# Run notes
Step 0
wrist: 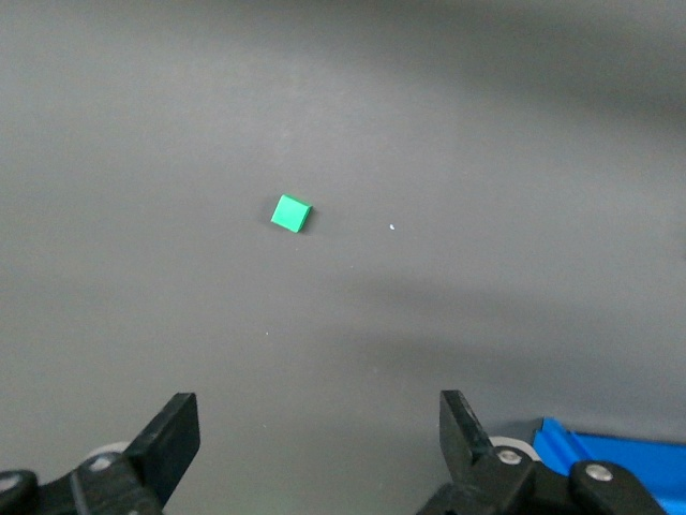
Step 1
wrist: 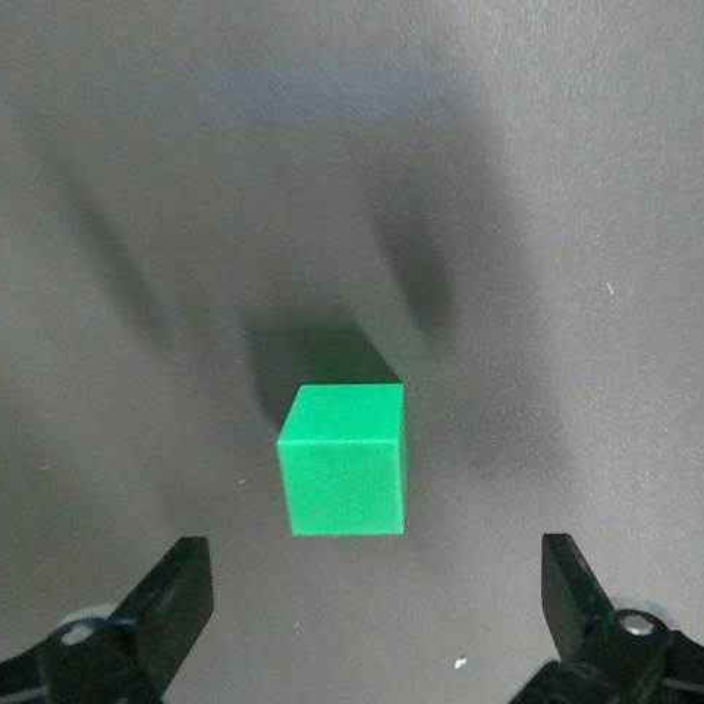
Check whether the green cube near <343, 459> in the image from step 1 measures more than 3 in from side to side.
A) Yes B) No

B)

